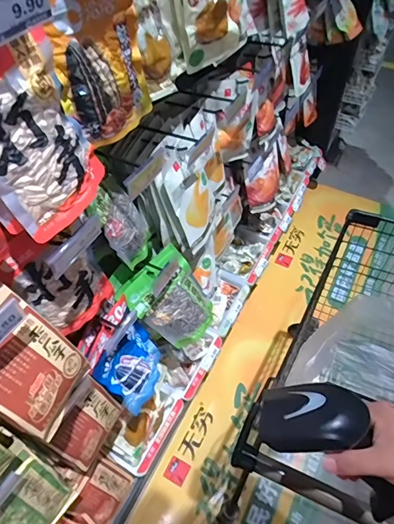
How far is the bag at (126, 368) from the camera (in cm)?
90.7
